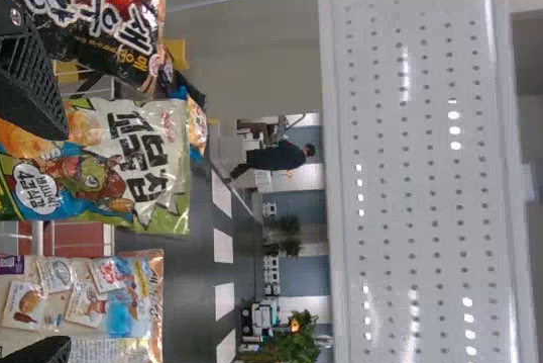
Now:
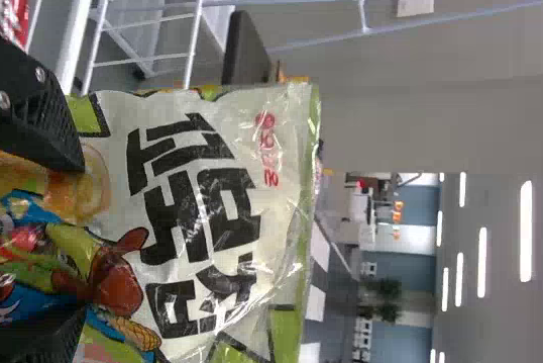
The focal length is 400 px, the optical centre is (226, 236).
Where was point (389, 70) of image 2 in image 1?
[251, 30]
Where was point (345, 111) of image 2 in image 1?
[221, 67]
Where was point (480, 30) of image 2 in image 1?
out of view
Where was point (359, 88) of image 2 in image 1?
[230, 47]
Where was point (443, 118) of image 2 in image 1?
[299, 69]
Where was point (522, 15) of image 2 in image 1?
out of view
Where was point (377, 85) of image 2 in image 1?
[244, 44]
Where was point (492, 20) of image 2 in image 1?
out of view
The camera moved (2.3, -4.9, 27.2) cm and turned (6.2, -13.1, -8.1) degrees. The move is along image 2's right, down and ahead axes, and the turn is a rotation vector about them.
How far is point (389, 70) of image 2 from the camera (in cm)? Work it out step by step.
Same point in image 1: (251, 30)
Lens distortion: small
Corrected for the turn = (251, 30) rotated by (-6.2, 13.1, 8.1) degrees = (368, 86)
Disparity in x = 368 - 389 = -21 px
Pixels from centre = 368 - 226 = 142 px
Depth = (focal length × move right - pixels from centre × move ahead) / disparity = (400 × 2.3 - 142 × 27.2) / (-21) = (920 - 3862.4) / (-21) = -2942.4 / (-21) = 140.1 cm
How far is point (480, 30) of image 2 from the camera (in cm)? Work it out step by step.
Same point in image 1: out of view, so can't triangulate
Estimated depth ≈ 126.4 cm
